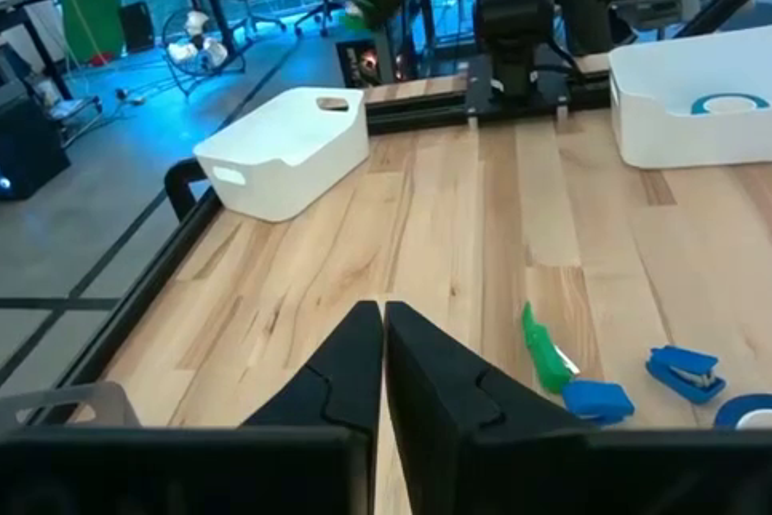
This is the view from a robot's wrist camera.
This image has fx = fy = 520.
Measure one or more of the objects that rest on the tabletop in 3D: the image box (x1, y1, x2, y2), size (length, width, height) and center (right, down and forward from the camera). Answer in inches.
- blue stapler: [646, 345, 726, 405]; [1.5, 0.7, 1.1]; [7.1, 2.7, 13.1] in

